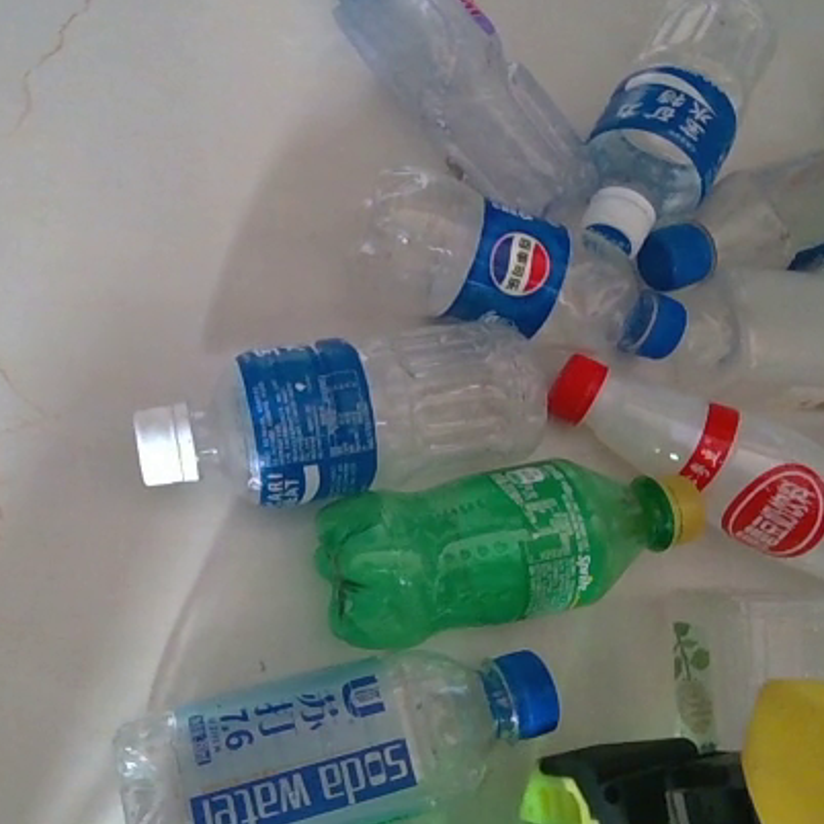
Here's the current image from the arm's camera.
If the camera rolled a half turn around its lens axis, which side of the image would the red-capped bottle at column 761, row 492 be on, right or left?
Left

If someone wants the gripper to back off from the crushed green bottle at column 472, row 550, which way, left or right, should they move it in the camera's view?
Left

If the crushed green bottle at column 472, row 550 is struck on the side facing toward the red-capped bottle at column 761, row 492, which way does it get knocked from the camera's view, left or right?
Left

